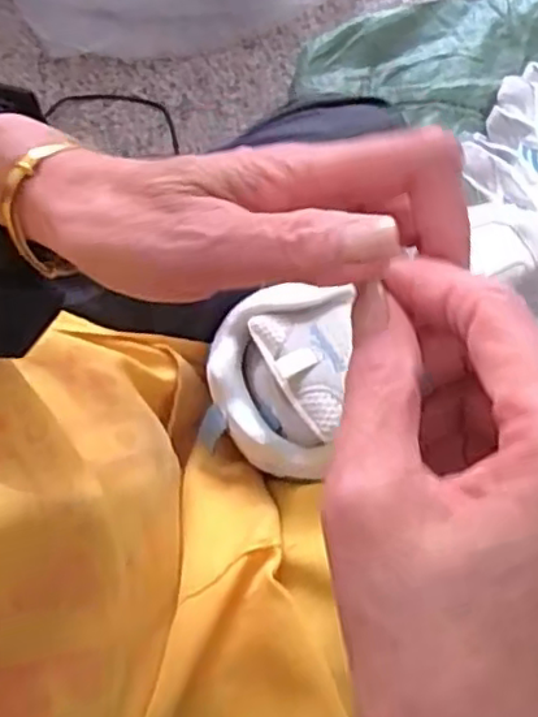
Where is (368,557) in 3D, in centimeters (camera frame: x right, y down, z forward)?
(2.3, 4.2, 18.4)

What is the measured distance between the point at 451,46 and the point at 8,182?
2.573 feet

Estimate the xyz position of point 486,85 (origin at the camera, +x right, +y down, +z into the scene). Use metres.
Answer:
(0.272, -0.337, 0.852)

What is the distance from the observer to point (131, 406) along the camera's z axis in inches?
16.25

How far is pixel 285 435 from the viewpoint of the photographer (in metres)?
0.456

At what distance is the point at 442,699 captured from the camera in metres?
0.176

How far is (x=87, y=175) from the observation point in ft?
0.804

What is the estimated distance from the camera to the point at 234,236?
0.212 m

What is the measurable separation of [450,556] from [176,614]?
0.813 feet

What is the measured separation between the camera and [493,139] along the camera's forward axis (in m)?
0.816

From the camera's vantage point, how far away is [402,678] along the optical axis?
180 mm

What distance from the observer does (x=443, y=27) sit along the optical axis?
89.2 cm

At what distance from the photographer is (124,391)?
414 millimetres

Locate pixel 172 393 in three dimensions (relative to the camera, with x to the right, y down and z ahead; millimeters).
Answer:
(-55, 15, 453)

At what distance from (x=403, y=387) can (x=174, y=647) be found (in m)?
0.243
